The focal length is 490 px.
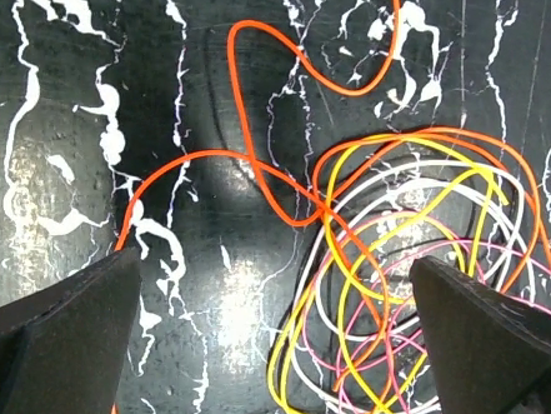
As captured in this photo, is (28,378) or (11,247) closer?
(28,378)

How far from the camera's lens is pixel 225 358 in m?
0.206

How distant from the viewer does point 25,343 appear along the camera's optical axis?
8.1 cm

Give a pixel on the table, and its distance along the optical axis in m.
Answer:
[9, 88], 0.167 m

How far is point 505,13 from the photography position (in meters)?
0.199

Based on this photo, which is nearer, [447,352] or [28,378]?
[28,378]

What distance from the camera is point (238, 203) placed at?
0.631ft

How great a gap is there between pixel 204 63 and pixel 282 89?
0.031m

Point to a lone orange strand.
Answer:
[309, 68]

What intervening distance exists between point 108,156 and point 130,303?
0.211 ft

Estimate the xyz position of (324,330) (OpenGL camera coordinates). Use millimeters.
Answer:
(21, -54, -213)

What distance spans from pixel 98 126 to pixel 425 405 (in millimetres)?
139

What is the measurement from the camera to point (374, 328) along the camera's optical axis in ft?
0.714

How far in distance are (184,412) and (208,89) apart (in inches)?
5.27

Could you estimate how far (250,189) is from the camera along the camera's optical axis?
0.192m

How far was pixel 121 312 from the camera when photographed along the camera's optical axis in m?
0.132

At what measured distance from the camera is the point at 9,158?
0.171 m

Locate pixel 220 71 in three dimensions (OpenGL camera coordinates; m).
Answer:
(-0.020, 0.050, -0.180)

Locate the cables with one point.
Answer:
[386, 290]

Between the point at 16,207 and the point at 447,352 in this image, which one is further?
the point at 16,207
